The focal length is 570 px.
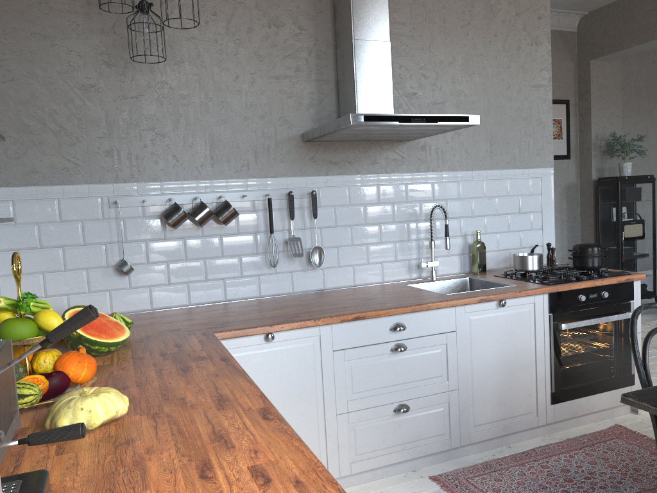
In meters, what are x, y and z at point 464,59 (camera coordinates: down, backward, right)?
(-1.20, -3.65, 0.72)

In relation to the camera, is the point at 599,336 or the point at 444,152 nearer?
the point at 599,336

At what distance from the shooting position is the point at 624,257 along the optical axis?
6143 millimetres

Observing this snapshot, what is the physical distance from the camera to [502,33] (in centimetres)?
375

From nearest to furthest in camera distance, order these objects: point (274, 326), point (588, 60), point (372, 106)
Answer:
point (274, 326) → point (372, 106) → point (588, 60)

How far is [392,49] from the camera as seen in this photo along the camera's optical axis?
3.45 m

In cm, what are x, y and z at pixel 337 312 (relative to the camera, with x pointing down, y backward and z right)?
(31, -265, -7)

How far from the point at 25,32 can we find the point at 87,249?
106 centimetres

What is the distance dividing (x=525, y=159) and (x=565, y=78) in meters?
3.16

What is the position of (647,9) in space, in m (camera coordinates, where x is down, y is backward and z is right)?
(-2.35, -5.64, 2.93)

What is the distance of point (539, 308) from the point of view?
3052 mm

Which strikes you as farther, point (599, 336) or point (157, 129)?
point (599, 336)

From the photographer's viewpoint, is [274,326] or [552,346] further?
[552,346]

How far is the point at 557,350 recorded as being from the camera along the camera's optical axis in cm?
310

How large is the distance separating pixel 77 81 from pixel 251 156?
93 centimetres

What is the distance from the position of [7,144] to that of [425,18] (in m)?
2.43

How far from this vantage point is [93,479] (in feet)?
3.66

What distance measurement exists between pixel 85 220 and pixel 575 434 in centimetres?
285

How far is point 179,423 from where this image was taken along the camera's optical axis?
1384 mm

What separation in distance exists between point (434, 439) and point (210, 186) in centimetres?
175

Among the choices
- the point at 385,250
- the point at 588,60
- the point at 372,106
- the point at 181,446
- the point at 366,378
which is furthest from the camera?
the point at 588,60

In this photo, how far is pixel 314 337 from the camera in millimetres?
2566

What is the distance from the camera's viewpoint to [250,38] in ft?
10.2
